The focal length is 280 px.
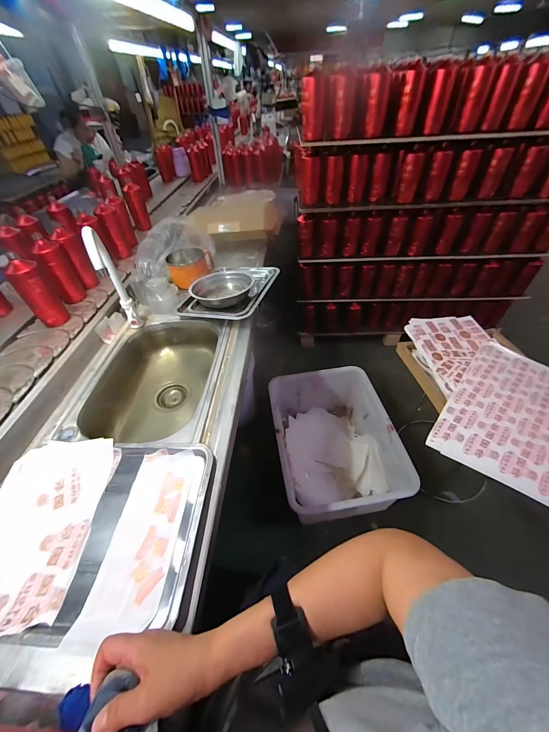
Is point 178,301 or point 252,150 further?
point 252,150

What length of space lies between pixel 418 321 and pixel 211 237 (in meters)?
0.90

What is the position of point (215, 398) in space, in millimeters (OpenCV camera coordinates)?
(-134, 74, 636)

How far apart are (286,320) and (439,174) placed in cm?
95.0

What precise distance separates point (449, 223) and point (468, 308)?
1.777ft

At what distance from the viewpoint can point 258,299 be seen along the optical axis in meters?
0.85

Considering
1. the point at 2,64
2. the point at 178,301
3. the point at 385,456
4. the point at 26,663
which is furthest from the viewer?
the point at 2,64

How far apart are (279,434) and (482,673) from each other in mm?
881

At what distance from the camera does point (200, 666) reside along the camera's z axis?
27.0 cm

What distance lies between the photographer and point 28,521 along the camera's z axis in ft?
1.54

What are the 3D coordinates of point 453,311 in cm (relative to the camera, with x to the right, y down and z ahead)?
(102.0, -31.2, 158.8)

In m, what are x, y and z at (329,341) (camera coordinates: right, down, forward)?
(0.342, -0.155, 1.743)

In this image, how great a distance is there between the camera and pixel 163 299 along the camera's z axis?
90.1 cm

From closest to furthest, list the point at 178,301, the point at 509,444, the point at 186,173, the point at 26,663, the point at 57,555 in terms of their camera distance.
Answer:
the point at 26,663, the point at 57,555, the point at 509,444, the point at 178,301, the point at 186,173

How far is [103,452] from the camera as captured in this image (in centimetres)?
54.8

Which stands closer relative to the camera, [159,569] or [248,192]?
[159,569]

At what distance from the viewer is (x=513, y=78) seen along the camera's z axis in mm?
944

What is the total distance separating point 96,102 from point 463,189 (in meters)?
2.13

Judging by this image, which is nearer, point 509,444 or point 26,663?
point 26,663

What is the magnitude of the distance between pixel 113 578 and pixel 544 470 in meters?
0.94

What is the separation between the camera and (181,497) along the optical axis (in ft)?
1.61

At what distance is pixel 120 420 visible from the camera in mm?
729

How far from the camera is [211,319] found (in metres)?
0.84
